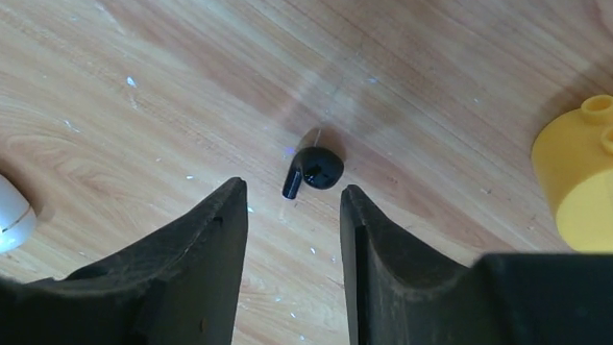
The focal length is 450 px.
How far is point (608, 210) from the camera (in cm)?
12.9
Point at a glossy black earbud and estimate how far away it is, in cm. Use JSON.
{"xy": [316, 165], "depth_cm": 16.6}
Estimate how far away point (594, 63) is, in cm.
13.7
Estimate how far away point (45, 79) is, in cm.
17.2
